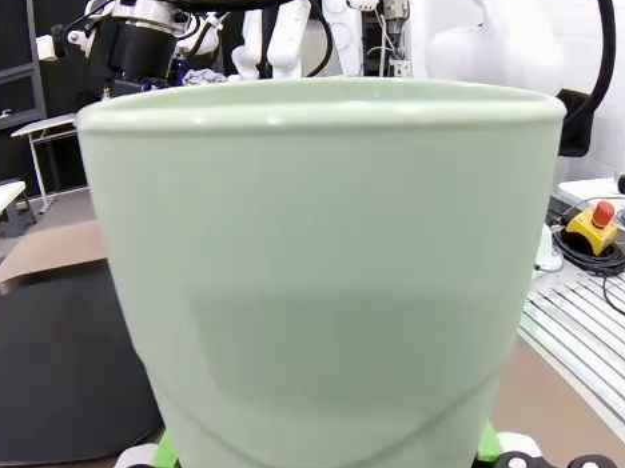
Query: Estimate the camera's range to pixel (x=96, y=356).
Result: roughly 39.8 cm
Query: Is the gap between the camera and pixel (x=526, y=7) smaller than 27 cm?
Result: nope
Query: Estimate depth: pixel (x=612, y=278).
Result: roughly 73.7 cm
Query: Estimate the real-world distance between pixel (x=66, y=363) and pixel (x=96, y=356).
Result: roughly 3.1 cm
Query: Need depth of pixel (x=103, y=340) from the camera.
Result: roughly 42.2 cm
